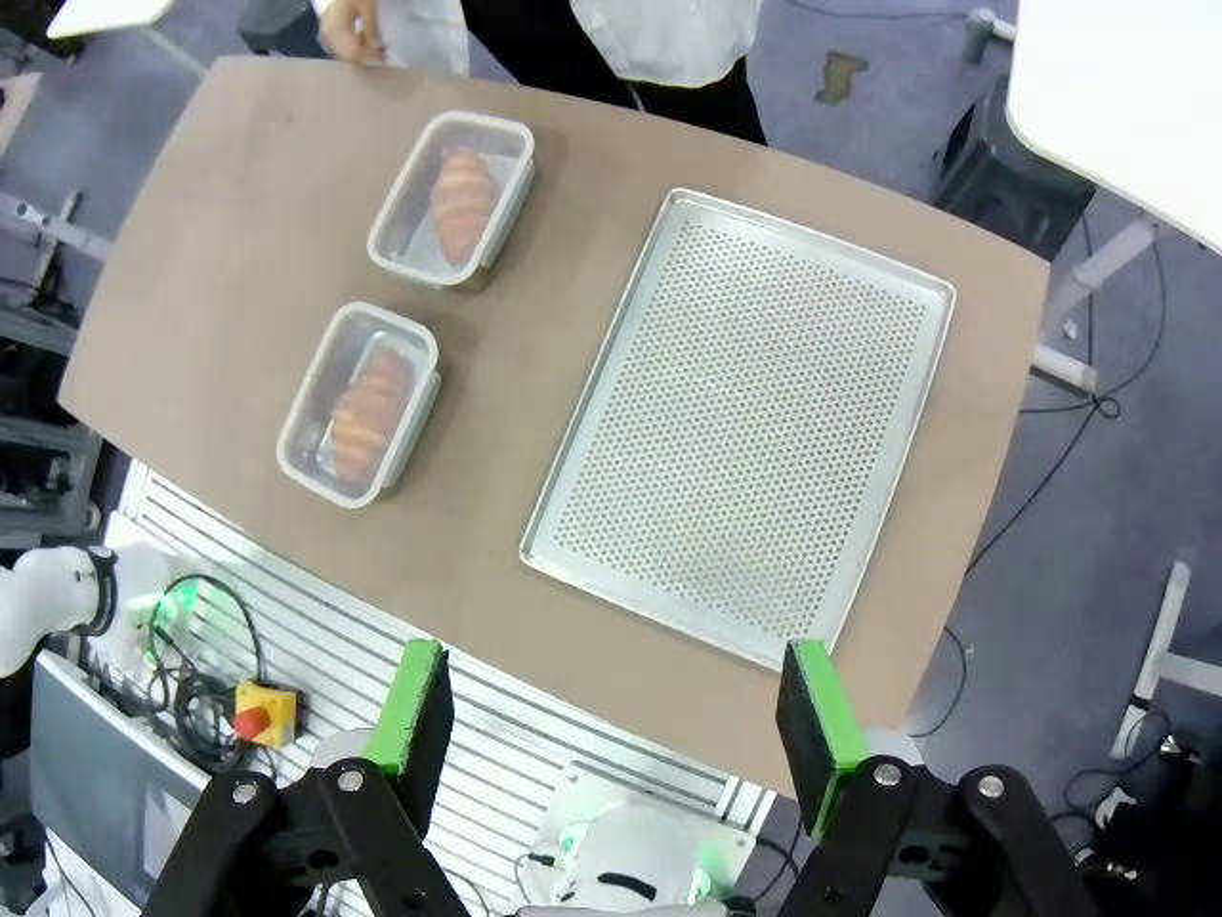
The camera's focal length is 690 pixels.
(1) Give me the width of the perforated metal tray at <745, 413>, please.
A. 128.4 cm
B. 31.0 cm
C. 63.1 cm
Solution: B. 31.0 cm
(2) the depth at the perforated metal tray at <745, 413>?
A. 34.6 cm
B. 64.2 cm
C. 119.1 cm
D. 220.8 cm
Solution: B. 64.2 cm
